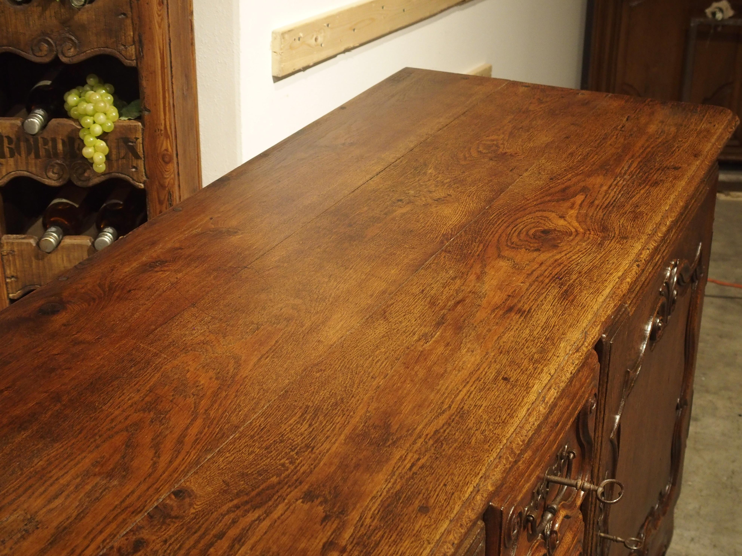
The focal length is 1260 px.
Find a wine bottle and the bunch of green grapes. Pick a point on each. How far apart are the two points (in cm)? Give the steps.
Wine bottle: at (44, 101), depth: about 201.9 cm
Bunch of green grapes: at (93, 117), depth: about 194.0 cm
Offset across the image: about 10.2 cm
Depth offset = 201.9 - 194.0 = 7.9 cm
Straight-line distance = sqrt(offset across the image^2 + depth offset^2) = sqrt(10.2^2 + 7.9^2) = 12.9 cm
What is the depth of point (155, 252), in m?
1.552
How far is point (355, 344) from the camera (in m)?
1.400
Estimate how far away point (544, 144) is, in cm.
181.3
